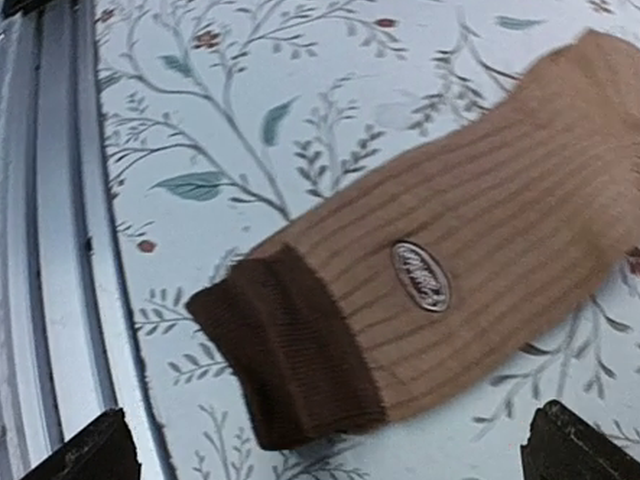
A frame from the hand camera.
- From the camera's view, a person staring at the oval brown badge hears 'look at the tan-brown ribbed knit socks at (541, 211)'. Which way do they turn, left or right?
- Right.
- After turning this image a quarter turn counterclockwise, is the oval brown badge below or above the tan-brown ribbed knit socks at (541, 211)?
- Below.
